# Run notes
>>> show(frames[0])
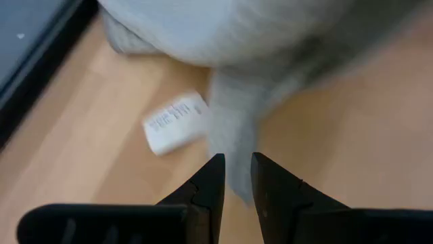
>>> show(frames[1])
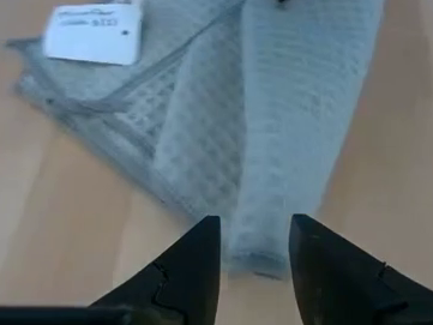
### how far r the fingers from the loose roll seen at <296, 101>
7.0 centimeters

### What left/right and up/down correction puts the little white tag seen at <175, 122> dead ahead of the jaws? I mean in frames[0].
left by 4.3 centimeters, then up by 0.1 centimeters

